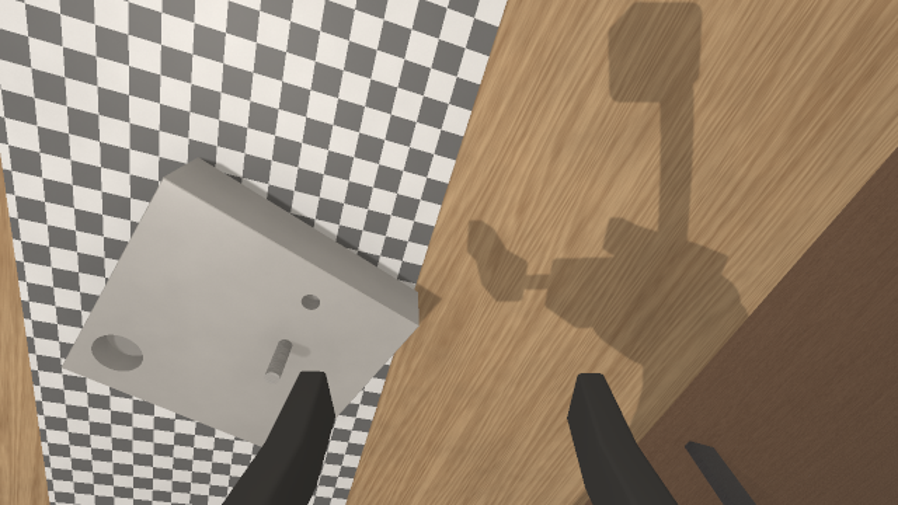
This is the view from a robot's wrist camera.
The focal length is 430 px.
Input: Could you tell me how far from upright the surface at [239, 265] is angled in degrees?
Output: about 90 degrees
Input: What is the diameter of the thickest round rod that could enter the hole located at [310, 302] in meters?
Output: about 0.01 m
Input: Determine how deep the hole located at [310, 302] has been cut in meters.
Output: about 0.01 m
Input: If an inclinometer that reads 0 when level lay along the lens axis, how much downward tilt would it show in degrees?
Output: about 63 degrees
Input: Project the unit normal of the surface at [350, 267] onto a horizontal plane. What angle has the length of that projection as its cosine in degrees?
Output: about 0 degrees
